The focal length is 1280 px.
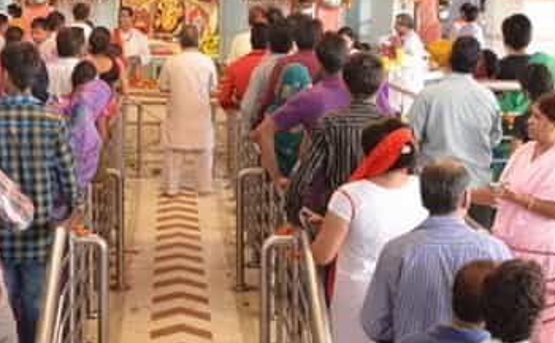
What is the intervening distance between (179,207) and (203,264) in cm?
180

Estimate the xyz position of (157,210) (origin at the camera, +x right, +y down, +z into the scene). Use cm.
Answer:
(-93, 30, 989)

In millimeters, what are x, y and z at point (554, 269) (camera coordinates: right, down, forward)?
(1140, 402, 5461)

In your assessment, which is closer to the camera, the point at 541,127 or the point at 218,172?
the point at 541,127

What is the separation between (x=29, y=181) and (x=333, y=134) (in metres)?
1.26

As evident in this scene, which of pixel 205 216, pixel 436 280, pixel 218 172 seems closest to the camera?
pixel 436 280

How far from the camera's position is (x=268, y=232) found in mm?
7314

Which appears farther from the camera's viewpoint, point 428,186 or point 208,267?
point 208,267

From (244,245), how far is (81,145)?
212cm

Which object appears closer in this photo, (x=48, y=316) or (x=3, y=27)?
(x=48, y=316)

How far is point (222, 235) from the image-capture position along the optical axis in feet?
29.8

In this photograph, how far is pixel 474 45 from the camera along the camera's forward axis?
592 centimetres

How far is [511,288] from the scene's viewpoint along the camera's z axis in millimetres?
3098

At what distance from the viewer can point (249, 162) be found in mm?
8536

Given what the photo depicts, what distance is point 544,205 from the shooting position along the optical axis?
530 cm

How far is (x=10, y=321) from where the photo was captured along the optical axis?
4.64 metres

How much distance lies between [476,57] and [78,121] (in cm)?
196

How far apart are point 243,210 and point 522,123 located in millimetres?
1850

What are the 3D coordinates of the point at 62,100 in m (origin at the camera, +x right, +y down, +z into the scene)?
(-1.33, -0.44, 7.86)

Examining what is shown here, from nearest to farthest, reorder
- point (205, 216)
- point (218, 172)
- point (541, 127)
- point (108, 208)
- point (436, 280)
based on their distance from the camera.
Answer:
point (436, 280), point (541, 127), point (108, 208), point (205, 216), point (218, 172)

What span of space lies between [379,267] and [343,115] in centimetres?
144

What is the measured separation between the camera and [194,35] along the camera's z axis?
988cm

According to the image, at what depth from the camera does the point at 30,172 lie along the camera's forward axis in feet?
16.9
